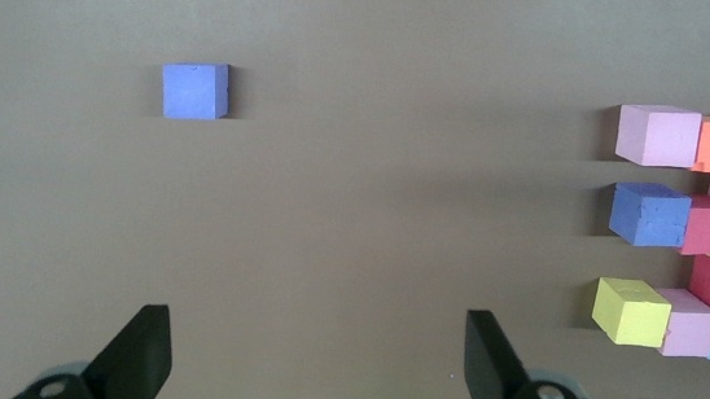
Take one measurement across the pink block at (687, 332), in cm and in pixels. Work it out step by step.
Physical span ≈ 7.8 cm
Edge pixels: (687, 292), (687, 355)
Apparent span = 355 - 292 = 63 px
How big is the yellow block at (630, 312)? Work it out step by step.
Physical span ≈ 8.2 cm
Edge pixels: (628, 343), (634, 280)
Apparent span = sqrt((634 - 628)^2 + (343 - 280)^2) = 63 px
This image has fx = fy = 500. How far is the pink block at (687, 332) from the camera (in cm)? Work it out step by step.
Depth = focal length * physical span / apparent span = 500 * 7.8 / 63 = 61.9 cm
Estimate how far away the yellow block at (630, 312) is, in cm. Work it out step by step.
Depth = focal length * physical span / apparent span = 500 * 8.2 / 63 = 65.1 cm
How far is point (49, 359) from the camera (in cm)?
68.9
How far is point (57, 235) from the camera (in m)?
0.651
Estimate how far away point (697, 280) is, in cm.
64.7
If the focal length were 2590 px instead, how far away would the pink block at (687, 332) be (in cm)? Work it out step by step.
Depth = focal length * physical span / apparent span = 2590 * 7.8 / 63 = 320.7 cm
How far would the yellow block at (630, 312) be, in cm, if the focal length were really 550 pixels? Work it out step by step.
Depth = focal length * physical span / apparent span = 550 * 8.2 / 63 = 71.6 cm
